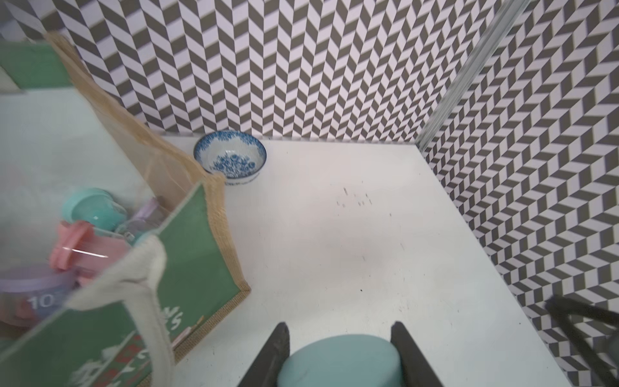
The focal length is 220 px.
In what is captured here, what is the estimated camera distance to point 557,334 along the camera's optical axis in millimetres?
445

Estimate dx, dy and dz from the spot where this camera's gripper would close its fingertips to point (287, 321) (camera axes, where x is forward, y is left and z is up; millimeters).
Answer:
(229, 54, -115)

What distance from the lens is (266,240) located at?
0.39 m

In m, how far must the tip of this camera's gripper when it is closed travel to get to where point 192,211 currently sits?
0.11

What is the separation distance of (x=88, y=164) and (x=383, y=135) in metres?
0.66

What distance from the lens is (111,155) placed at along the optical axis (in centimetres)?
23.4

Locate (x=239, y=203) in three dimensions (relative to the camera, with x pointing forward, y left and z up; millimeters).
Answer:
(414, 160, 0)

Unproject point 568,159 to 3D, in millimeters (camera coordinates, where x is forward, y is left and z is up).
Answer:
(422, -477, 83)

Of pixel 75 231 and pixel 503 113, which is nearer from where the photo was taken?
pixel 75 231

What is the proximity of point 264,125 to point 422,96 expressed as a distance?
0.45m

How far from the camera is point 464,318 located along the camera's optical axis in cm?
41.3

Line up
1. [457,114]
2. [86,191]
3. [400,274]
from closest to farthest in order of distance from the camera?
1. [86,191]
2. [400,274]
3. [457,114]

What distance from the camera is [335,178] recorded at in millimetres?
525

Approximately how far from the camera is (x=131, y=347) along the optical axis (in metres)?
0.15

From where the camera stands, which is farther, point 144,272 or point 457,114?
point 457,114

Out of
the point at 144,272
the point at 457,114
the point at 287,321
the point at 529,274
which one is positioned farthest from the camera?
the point at 457,114

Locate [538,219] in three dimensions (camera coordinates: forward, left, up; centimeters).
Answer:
(46.9, -46.5, -3.0)

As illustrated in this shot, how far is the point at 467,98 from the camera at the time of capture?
0.60 metres

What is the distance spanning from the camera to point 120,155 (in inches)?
9.44

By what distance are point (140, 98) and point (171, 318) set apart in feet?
1.42

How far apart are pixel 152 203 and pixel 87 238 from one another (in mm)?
89

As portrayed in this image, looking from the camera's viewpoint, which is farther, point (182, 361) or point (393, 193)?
point (393, 193)

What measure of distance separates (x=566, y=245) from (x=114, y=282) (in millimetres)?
670

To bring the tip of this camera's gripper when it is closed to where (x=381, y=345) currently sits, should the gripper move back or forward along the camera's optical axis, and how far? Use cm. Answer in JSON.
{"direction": "back", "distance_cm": 2.0}

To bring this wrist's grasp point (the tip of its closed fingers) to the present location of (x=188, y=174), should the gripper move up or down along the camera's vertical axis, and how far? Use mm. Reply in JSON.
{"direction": "up", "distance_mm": 69}

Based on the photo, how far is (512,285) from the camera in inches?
20.31

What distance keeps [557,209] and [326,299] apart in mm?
498
